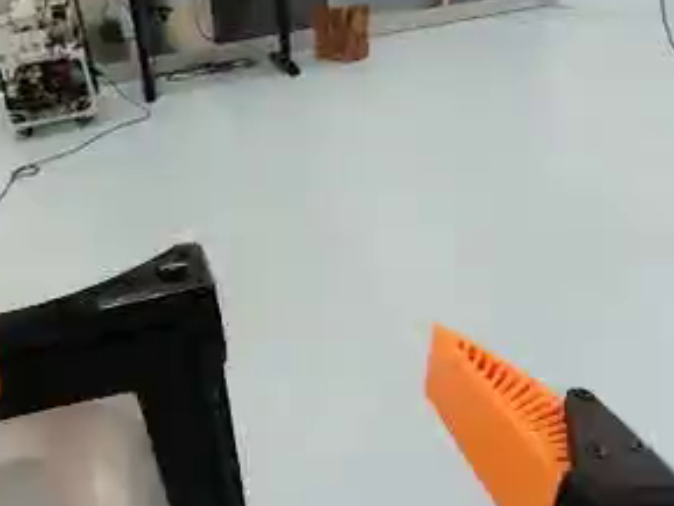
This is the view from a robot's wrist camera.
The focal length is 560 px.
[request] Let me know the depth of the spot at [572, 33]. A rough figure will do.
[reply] It's roughly 385 cm from the lens.
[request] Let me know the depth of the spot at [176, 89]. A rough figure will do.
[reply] It's roughly 339 cm from the lens.
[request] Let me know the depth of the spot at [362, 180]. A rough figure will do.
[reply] It's roughly 218 cm from the lens.
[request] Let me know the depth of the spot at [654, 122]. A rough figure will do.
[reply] It's roughly 256 cm from the lens.
